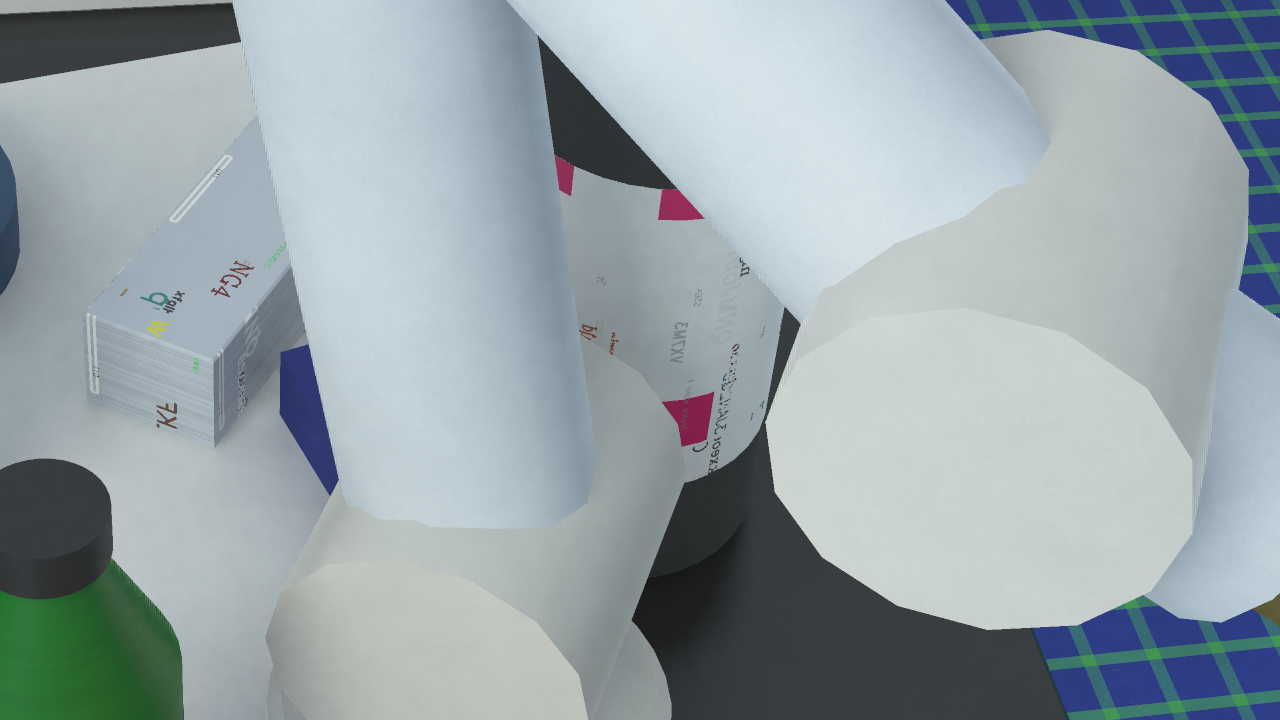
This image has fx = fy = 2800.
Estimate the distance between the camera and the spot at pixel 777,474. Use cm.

56 centimetres

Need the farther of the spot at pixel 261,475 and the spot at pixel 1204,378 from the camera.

the spot at pixel 261,475

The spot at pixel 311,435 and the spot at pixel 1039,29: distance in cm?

155 centimetres

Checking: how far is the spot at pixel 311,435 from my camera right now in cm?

86 centimetres

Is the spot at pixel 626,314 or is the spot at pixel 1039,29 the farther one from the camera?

the spot at pixel 1039,29

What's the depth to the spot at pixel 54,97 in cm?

99 centimetres

